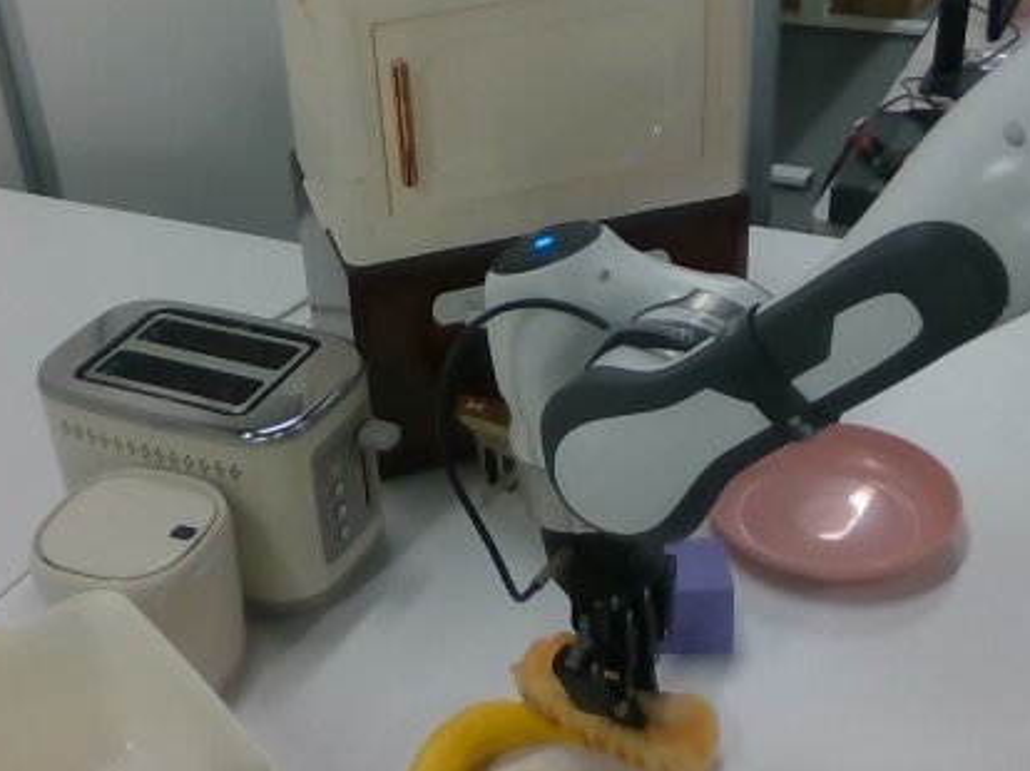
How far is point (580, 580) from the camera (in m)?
0.942
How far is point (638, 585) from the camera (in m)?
0.942
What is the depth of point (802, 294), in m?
0.699
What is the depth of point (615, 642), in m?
0.972
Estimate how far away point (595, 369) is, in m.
0.792
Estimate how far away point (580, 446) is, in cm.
76.9
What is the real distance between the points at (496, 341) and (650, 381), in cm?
15.4
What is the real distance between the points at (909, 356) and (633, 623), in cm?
34.3
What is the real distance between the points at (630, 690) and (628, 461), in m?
0.290
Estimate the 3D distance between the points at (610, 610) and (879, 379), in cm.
32.0
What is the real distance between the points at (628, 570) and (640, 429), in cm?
20.8
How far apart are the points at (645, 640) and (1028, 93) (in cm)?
47.5
